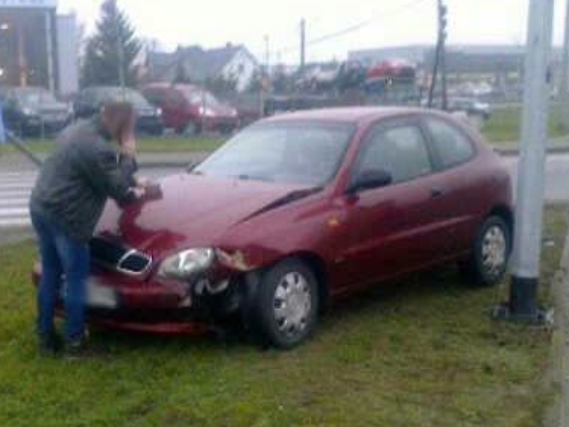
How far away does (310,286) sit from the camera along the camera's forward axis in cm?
630

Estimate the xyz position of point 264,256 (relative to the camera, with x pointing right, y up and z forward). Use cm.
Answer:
(-12, -25, 594)

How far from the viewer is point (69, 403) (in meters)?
5.08

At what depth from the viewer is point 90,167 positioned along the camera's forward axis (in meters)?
5.71

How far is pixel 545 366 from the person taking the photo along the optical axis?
588cm

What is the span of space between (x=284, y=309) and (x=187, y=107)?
26.4 meters

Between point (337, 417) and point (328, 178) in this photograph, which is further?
point (328, 178)

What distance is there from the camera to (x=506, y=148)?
2528 cm

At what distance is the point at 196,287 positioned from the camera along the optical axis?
5.76 metres

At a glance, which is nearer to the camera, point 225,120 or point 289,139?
point 289,139

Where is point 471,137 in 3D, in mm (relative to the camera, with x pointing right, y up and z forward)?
(1508, 616, 8183)

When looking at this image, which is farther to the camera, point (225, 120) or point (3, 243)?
point (225, 120)

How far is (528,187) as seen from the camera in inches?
268

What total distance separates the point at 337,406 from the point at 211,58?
7136cm

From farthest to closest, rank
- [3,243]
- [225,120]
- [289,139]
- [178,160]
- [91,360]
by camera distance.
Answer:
1. [225,120]
2. [178,160]
3. [3,243]
4. [289,139]
5. [91,360]

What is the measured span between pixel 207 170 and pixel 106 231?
140cm

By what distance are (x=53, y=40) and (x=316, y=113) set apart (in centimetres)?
4939

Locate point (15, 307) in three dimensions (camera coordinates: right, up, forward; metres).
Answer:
(-1.96, -0.69, 7.15)

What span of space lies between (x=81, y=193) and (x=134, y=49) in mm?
50993

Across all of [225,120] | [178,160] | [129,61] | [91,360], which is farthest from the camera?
[129,61]

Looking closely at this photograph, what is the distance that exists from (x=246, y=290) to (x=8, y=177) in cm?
1403

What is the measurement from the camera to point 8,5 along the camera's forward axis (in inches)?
2079

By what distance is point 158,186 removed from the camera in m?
6.67
